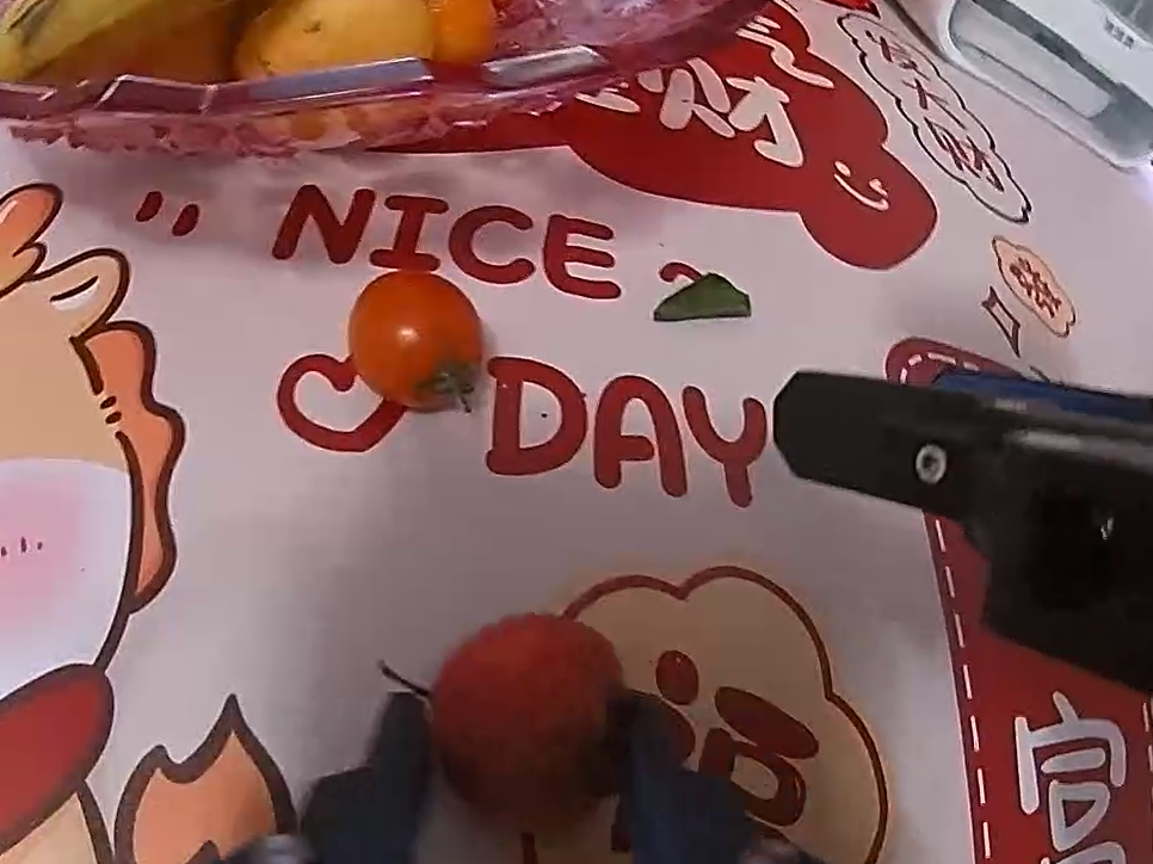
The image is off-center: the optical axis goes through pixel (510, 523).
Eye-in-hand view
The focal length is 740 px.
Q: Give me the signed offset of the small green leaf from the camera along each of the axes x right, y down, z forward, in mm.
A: (53, -64, 190)
